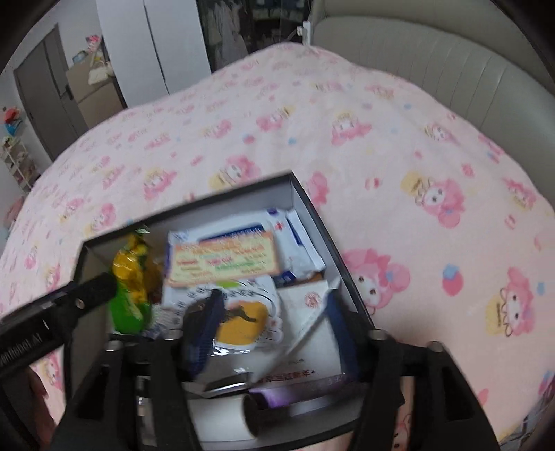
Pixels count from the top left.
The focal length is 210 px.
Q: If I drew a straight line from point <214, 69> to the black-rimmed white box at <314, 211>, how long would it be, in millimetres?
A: Roughly 1798 millimetres.
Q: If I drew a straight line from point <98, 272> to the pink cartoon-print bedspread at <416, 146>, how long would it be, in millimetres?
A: Roughly 522 millimetres.
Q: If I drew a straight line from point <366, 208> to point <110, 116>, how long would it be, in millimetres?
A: Roughly 2119 millimetres.
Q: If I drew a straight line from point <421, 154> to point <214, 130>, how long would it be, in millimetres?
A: Roughly 457 millimetres.
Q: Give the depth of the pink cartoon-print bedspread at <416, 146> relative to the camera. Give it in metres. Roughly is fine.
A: That's 0.27 metres.
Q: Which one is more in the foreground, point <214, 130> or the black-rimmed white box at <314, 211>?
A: The black-rimmed white box at <314, 211> is closer.
